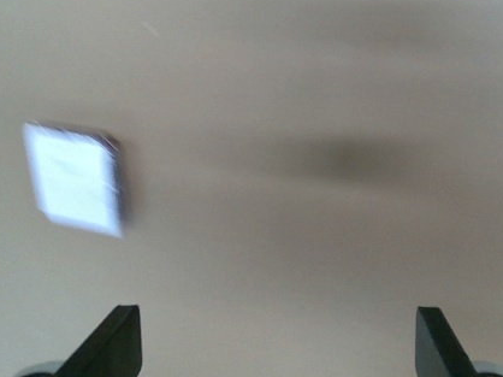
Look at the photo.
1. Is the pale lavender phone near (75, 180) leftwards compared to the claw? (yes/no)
Yes
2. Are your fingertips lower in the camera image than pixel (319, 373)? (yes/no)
No
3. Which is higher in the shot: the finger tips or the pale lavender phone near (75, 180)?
The pale lavender phone near (75, 180)
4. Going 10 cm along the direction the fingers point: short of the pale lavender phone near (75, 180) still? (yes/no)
Yes
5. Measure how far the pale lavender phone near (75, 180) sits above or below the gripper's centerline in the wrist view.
Up: 0.8 cm
